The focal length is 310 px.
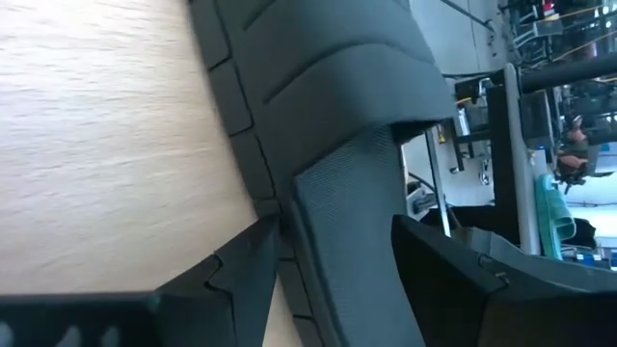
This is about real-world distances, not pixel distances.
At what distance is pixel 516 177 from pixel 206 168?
790mm

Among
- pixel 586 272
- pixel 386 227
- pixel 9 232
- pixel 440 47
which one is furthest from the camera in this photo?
pixel 440 47

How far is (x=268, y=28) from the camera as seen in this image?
9.8 cm

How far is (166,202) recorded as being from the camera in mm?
95

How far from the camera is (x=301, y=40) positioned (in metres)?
0.095

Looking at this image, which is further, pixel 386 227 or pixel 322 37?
pixel 386 227

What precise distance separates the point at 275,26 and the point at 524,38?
4.778 metres

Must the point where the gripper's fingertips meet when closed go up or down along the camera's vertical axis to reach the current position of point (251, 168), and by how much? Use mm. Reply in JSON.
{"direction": "up", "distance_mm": 22}

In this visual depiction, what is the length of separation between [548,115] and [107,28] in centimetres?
87.1

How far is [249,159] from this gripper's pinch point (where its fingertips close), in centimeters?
4.1

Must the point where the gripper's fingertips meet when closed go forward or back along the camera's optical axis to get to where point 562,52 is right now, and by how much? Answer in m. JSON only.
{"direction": "forward", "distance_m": 3.463}

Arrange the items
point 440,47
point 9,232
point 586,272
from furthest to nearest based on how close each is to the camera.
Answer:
1. point 440,47
2. point 586,272
3. point 9,232

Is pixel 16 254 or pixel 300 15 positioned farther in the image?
pixel 300 15

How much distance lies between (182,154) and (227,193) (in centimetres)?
2.1

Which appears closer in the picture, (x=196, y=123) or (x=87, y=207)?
(x=87, y=207)

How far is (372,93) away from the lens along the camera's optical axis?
96mm

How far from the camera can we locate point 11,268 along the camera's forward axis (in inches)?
2.68

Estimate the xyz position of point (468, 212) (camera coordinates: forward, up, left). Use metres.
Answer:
(0.783, -0.092, -0.396)

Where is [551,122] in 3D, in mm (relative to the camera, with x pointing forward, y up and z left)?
(711, 123, -556)

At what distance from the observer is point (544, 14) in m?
3.640

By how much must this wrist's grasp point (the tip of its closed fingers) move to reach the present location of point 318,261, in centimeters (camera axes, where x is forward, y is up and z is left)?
(1.0, -1.4, 0.7)

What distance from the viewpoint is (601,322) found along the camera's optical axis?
1.53 inches

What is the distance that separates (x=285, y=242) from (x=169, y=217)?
0.142ft

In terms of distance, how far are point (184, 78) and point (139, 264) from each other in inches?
2.37

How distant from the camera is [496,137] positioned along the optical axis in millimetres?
761

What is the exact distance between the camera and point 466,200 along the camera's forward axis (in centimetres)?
296.2

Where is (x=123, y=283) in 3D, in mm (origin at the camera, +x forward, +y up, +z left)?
(85, -29, 51)
